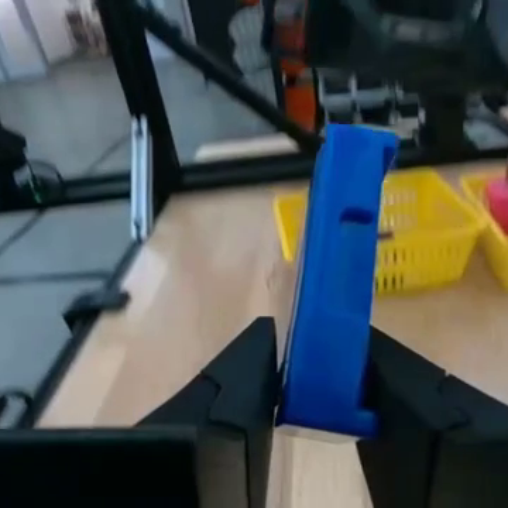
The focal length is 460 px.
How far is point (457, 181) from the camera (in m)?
0.515
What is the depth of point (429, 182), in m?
0.411
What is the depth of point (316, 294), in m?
0.083
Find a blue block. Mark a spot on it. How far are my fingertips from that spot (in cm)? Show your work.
Where the fingertips would meet: pixel (307, 334), depth ≈ 10.9 cm
Blue block: pixel (323, 367), depth ≈ 7.8 cm
Forward = object depth - fingertip depth = 7.8 - 10.9 = -3.1 cm
Right of the fingertips ≈ 0.0 cm
Down from the fingertips ≈ 0.1 cm
Distance = √(forward² + right² + down²) = √((-3.1)² + 0.0² + 0.1²) = 3.1 cm
